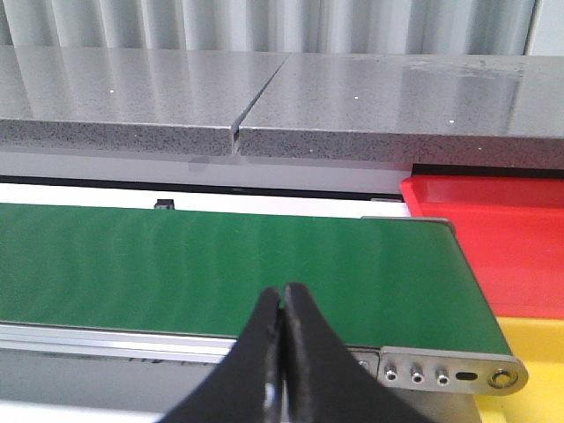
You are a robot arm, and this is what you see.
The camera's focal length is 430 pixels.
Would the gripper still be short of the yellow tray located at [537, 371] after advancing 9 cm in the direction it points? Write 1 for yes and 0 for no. 1
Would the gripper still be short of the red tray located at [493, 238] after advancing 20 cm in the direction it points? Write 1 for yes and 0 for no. 1
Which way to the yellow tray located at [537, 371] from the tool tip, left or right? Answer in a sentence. The yellow tray located at [537, 371] lies to the gripper's right.
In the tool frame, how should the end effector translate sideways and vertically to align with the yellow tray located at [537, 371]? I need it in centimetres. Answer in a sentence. To center the yellow tray located at [537, 371] on the tool axis, the gripper moves 18.5 cm right and 15.9 cm down.
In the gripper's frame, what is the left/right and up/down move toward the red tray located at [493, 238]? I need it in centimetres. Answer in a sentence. The sideways and vertical offset from the gripper's axis to the red tray located at [493, 238] is 23.2 cm right and 13.8 cm down.
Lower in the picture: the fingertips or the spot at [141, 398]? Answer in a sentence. The spot at [141, 398] is lower in the picture.
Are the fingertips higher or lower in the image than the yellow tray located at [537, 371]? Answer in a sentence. In the image, the fingertips appear higher than the yellow tray located at [537, 371].
